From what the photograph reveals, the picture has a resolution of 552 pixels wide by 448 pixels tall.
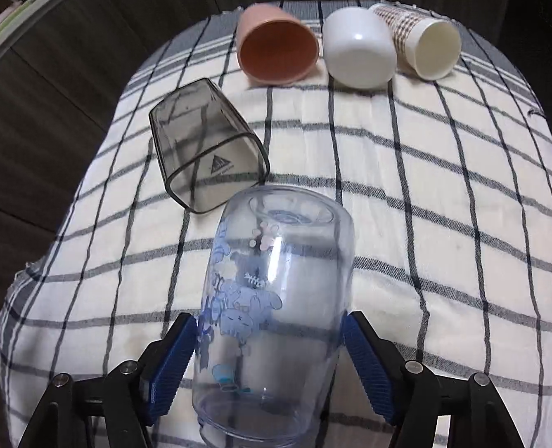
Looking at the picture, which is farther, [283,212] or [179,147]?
[179,147]

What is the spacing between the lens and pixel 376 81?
18.6 cm

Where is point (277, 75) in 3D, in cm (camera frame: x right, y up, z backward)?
(0.2, 14.6, -21.9)

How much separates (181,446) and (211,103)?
25.5cm

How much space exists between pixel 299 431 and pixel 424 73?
299 mm

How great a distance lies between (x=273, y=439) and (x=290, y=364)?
0.129 feet

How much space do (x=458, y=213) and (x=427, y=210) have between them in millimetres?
26

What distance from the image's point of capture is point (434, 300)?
0.133m

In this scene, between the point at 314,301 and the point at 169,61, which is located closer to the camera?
the point at 314,301

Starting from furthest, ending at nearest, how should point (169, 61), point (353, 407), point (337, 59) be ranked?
point (169, 61) → point (337, 59) → point (353, 407)

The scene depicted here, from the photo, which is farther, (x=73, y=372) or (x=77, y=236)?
(x=77, y=236)

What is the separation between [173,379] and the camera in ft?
0.242

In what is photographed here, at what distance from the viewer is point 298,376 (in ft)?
0.295

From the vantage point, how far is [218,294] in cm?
10.1

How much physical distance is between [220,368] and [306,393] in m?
0.038

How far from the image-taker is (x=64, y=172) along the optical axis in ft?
1.919

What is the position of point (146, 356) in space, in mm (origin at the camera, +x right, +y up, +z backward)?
(-46, -46, -72)

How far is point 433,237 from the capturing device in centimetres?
14.8

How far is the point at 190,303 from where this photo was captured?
0.165 metres

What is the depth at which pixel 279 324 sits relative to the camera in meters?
0.093

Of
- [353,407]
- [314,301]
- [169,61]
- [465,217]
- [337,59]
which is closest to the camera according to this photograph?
[314,301]

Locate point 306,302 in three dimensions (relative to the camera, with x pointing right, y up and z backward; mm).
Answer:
(12, -31, -98)
